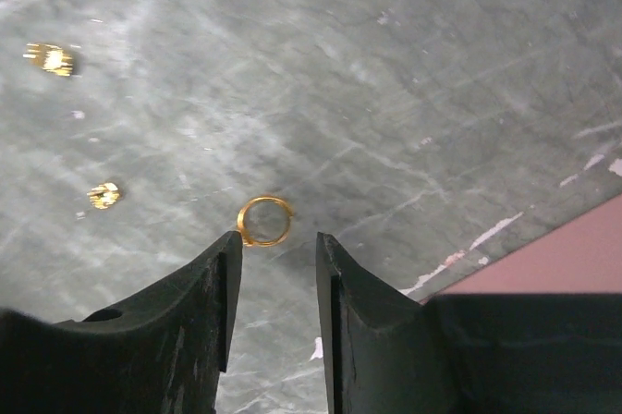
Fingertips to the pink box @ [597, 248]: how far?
~5.1 in.
